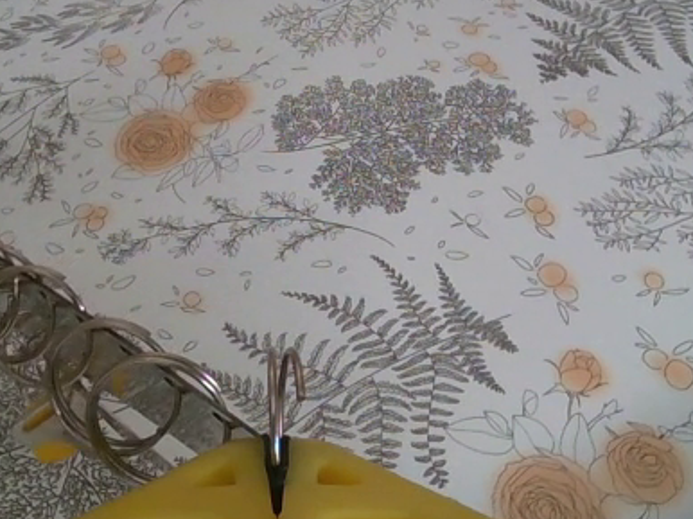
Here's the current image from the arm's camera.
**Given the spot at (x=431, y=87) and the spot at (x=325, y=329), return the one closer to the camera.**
the spot at (x=325, y=329)

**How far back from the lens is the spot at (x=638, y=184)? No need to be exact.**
roughly 14 in

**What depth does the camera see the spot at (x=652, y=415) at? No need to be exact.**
roughly 11 in

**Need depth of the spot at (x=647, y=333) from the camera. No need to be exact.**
roughly 12 in

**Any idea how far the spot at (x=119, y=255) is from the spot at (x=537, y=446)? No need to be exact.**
roughly 8 in

